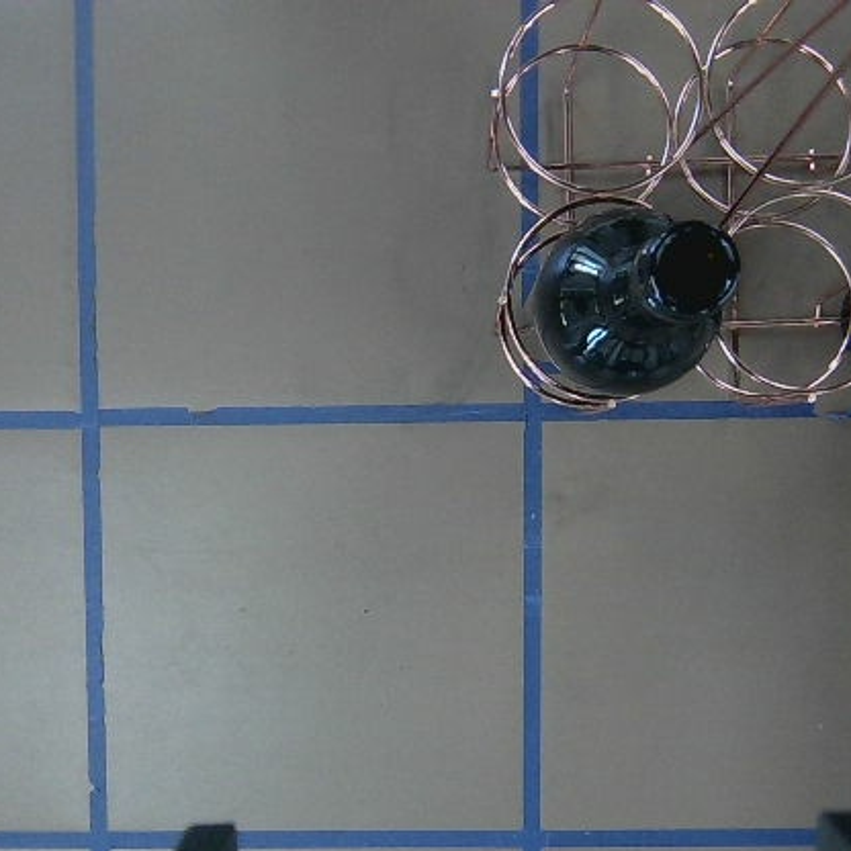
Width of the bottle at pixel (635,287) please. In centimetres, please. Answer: It's about 7.0 centimeters across.
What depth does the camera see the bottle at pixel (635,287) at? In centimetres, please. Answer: Approximately 28.3 centimeters.
